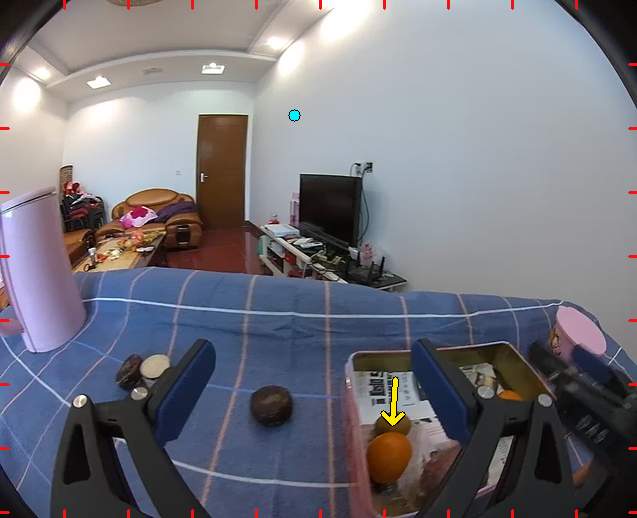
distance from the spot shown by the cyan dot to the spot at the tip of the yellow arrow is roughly 2.848 m
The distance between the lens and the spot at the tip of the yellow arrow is 0.156 m.
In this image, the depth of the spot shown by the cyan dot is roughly 2.299 m.
